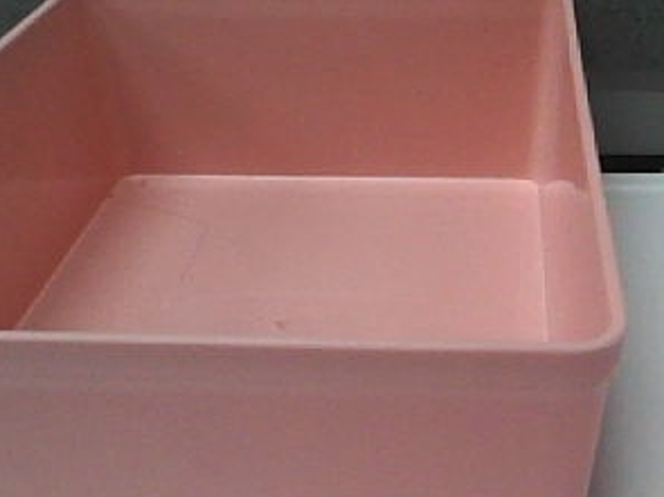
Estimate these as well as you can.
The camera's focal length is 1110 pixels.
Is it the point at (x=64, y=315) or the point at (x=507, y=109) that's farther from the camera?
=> the point at (x=507, y=109)
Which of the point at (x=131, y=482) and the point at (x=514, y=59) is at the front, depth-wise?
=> the point at (x=131, y=482)
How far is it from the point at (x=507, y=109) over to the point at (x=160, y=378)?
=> about 0.320 metres
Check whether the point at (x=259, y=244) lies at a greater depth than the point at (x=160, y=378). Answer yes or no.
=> yes
